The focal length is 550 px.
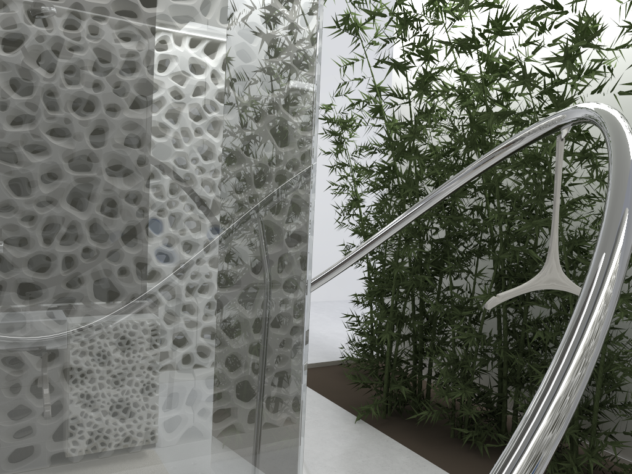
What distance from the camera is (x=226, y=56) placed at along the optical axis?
4.93 feet

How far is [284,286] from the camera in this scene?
5.37 feet

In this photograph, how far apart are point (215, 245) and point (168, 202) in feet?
0.58

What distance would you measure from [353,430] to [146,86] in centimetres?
329

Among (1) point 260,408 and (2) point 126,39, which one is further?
(1) point 260,408

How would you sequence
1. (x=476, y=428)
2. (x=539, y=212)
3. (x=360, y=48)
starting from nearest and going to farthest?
(x=539, y=212)
(x=476, y=428)
(x=360, y=48)

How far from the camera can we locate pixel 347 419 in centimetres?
425

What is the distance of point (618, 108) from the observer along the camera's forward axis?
152 inches

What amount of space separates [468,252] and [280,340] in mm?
2903

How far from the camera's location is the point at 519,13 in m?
4.60

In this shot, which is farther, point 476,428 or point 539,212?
point 476,428

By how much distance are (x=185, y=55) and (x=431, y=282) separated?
9.74 feet

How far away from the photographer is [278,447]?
65.3 inches

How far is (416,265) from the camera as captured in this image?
4366 mm

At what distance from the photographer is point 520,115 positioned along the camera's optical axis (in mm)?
3958

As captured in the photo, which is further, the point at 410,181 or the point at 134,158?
the point at 410,181

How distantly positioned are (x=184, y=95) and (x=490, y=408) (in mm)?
3686

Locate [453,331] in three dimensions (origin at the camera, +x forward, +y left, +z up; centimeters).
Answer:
(388, -97, -67)

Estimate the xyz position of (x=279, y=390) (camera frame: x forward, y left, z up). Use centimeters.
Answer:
(165, 11, -46)

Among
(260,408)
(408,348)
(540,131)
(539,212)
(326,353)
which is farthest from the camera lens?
(326,353)

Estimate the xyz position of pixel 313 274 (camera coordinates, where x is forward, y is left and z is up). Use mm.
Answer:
(9735, 38, -675)

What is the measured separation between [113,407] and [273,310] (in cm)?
50

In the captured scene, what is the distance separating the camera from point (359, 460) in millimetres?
3568
